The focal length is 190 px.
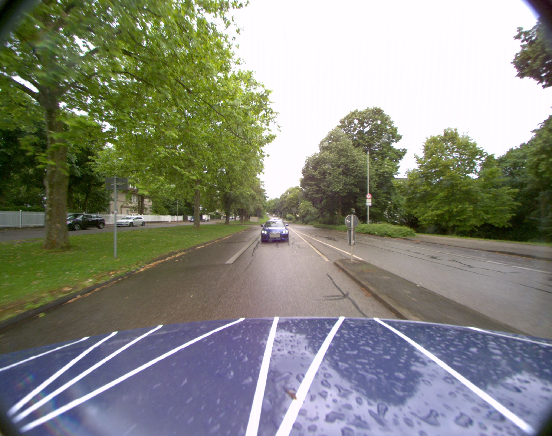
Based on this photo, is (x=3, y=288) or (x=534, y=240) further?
(x=534, y=240)

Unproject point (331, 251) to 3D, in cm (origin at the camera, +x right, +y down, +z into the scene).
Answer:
(266, 153, 950)

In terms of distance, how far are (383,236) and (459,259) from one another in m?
9.27

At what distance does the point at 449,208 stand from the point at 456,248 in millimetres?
8844

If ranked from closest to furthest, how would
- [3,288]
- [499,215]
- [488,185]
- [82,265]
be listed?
1. [3,288]
2. [82,265]
3. [499,215]
4. [488,185]

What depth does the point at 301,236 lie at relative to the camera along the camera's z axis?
17.6 m

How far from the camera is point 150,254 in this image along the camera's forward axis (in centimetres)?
859

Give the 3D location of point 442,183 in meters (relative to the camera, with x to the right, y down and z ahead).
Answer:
(16.89, -3.75, 19.81)

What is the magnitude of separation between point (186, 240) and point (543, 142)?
1874cm

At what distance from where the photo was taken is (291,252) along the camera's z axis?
942 centimetres

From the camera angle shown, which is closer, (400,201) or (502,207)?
(502,207)

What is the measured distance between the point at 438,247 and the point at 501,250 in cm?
265

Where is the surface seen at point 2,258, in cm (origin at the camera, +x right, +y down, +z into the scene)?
(-856, 118, 605)

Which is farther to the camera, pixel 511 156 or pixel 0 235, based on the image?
pixel 511 156

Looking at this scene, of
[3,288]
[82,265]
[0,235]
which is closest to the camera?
[3,288]

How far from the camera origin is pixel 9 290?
13.9ft

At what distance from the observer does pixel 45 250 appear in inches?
269

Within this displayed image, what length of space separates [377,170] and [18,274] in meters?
31.5

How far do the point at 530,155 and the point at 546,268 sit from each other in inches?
198

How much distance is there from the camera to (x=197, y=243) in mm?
12242

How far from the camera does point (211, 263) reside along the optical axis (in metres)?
7.62

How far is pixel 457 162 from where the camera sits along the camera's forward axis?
18712mm

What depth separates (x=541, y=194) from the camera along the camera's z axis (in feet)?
58.2
